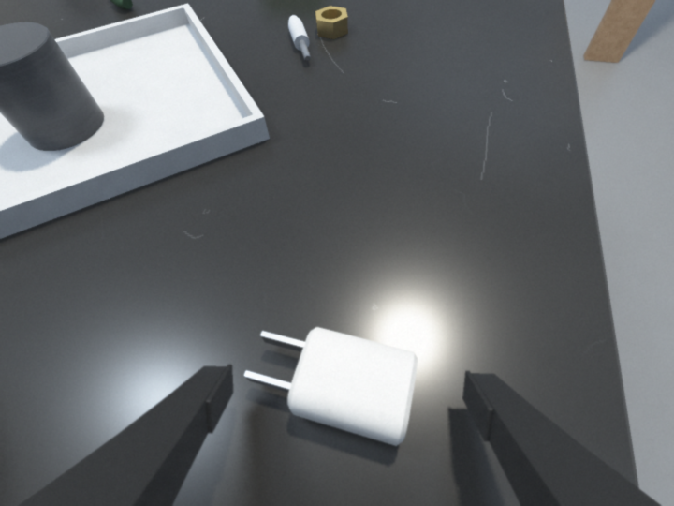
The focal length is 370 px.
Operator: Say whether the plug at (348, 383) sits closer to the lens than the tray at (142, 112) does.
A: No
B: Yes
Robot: B
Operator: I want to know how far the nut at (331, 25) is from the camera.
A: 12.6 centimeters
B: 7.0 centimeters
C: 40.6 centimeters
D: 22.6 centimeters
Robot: D
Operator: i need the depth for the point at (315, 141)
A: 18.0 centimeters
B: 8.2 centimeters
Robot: A
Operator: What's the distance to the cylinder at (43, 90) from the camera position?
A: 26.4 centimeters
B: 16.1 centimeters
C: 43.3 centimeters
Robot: B
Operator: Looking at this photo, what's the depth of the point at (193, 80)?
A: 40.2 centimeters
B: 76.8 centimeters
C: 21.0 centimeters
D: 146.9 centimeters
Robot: C
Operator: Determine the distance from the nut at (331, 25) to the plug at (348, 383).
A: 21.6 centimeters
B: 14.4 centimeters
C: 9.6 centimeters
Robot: A
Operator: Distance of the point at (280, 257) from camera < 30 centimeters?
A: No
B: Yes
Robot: B
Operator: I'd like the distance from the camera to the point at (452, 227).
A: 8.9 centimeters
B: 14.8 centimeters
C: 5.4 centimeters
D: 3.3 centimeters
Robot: B
